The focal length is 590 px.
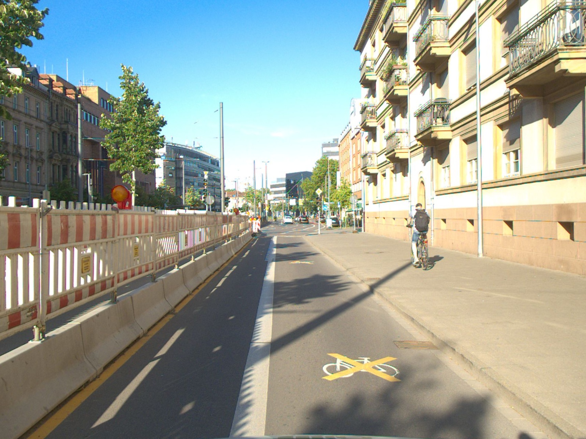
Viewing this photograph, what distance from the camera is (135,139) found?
19360 mm

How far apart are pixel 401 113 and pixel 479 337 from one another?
27.6m

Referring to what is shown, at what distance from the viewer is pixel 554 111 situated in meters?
14.9

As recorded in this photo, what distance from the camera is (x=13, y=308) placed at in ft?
14.0

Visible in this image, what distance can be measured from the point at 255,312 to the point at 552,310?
4.58 m

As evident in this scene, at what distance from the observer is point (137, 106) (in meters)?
19.0

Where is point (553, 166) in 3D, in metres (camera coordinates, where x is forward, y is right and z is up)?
(14.93, 6.59, 1.28)

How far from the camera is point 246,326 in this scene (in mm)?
8418

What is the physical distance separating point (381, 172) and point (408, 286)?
29387 mm

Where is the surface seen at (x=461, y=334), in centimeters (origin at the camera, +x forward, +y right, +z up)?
(756, 215, -140)

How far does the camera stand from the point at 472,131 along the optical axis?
20.9m

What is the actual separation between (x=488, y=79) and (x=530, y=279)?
8660 millimetres

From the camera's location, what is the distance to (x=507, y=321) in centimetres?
819

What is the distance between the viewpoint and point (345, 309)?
10.0 m

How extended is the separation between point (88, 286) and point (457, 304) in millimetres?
6149

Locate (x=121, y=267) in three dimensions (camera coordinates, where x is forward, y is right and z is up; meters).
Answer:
(7.31, -2.12, -0.56)

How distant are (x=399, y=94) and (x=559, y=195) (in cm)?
1781

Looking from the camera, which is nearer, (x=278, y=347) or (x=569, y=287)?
(x=278, y=347)

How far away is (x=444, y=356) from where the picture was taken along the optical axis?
6.79 m

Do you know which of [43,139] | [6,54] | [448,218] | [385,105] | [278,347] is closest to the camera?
[278,347]

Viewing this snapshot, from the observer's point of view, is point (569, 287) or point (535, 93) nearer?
point (569, 287)

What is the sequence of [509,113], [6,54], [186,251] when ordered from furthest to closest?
[509,113], [186,251], [6,54]
